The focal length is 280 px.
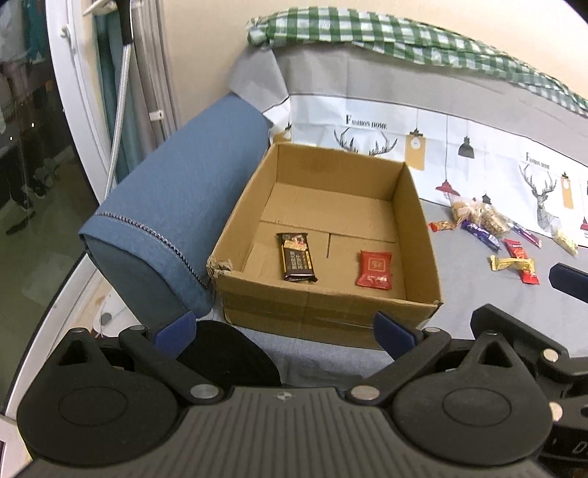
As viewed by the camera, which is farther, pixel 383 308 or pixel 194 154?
pixel 194 154

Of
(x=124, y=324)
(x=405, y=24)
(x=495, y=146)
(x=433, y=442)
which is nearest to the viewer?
(x=433, y=442)

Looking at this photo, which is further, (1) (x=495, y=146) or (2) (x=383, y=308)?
(1) (x=495, y=146)

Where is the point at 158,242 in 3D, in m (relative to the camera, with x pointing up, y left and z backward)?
(0.004, 0.157, -0.311)

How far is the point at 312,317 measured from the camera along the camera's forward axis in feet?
1.083

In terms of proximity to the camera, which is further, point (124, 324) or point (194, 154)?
point (124, 324)

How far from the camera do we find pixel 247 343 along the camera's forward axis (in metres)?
0.378

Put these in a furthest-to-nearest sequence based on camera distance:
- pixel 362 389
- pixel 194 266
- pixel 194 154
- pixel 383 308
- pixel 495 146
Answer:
1. pixel 495 146
2. pixel 194 154
3. pixel 194 266
4. pixel 383 308
5. pixel 362 389

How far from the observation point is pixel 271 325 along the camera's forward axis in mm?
367

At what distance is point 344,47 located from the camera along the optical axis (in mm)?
601

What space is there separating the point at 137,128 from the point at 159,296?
70.6cm

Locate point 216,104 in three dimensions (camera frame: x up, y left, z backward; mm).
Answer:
(370, 183, -636)

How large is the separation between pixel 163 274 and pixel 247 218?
0.569 feet

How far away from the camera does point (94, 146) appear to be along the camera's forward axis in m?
0.850

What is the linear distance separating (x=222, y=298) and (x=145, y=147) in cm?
75.4

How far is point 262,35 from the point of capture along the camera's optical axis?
0.576m

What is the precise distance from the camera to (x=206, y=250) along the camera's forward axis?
1.242 feet

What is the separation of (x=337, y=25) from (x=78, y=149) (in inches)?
39.70

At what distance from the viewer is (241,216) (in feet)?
1.331

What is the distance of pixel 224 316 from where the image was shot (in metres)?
0.396

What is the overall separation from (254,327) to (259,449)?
1.158ft

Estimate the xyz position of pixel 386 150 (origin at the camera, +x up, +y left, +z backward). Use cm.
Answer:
(27.3, -28.8, -71.5)

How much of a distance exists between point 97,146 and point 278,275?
97.7 centimetres
